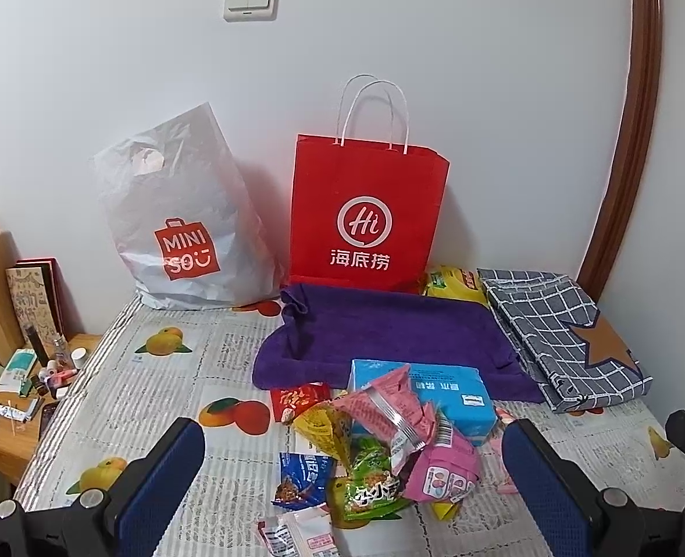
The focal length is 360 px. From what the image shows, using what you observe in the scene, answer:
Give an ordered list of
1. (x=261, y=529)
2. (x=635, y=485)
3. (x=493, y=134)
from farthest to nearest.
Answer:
(x=493, y=134) > (x=635, y=485) > (x=261, y=529)

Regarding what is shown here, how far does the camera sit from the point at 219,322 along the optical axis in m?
0.53

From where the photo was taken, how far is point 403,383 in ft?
1.02

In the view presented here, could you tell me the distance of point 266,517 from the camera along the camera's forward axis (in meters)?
0.26

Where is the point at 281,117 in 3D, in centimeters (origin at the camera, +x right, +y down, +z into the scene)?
(-10.5, -27.8, 56.8)

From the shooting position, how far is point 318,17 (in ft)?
1.59

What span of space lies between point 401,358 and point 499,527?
0.27 metres

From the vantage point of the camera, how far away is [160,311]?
53.7 cm

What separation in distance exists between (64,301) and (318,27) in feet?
2.68

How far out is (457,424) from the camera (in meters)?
0.33

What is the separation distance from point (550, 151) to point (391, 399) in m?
0.62

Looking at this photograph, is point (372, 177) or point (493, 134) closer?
point (372, 177)

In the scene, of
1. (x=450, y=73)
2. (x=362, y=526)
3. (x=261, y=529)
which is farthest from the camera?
(x=450, y=73)

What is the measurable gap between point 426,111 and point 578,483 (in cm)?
62.7

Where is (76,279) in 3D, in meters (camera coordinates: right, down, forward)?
(-0.621, -0.017, 0.667)

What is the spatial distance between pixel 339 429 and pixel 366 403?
0.04 metres

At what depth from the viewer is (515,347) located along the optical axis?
0.53 m

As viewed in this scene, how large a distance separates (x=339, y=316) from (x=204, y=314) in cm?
22.1

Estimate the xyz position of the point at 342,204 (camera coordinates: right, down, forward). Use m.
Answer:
(0.000, -0.114, 0.539)

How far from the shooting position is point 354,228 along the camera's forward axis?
1.828 ft

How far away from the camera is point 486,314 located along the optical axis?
0.57m

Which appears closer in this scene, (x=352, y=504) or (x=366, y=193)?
(x=352, y=504)

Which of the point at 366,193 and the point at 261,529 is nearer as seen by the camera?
the point at 261,529
